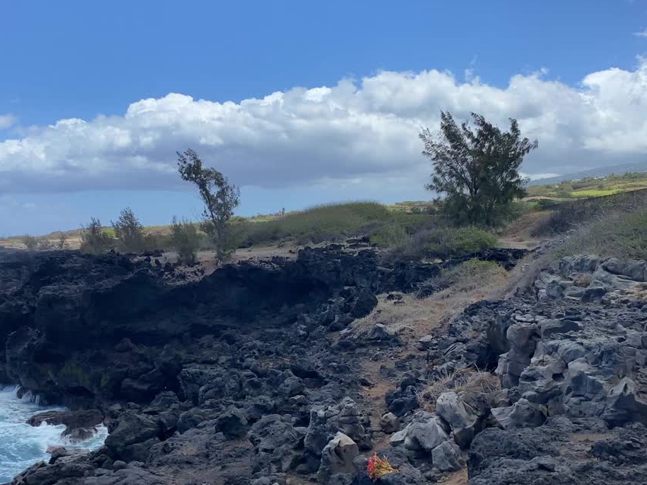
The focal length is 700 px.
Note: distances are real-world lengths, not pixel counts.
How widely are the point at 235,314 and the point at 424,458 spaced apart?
1671 centimetres

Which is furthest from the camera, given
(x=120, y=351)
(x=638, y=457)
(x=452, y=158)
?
(x=452, y=158)

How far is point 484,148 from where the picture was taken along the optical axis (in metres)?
31.3

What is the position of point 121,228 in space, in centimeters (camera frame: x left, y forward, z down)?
(1087, 3718, -76)

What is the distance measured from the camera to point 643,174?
194 ft

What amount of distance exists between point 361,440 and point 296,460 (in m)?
0.91

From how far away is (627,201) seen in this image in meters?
21.0

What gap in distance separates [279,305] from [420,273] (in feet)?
18.2

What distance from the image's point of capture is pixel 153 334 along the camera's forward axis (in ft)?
74.0

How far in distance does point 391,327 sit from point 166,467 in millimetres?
8366

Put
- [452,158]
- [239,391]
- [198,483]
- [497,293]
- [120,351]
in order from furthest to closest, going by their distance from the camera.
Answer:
[452,158] → [120,351] → [497,293] → [239,391] → [198,483]

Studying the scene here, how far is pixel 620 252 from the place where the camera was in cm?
1404

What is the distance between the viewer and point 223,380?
14.3 metres

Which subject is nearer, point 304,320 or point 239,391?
point 239,391

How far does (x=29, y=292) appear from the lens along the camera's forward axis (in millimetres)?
25148

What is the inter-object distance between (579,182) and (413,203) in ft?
54.0

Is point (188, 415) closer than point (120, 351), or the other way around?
point (188, 415)

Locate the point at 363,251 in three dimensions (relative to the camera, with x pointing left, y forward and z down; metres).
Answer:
(-1.47, 26.14, 0.33)

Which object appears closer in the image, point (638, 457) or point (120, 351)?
point (638, 457)

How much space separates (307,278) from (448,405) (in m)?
16.6

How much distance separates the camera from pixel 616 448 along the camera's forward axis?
6.15 metres

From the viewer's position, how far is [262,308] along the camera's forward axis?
2458cm

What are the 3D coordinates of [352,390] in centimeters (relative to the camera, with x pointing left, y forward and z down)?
(-49, 1183, 249)
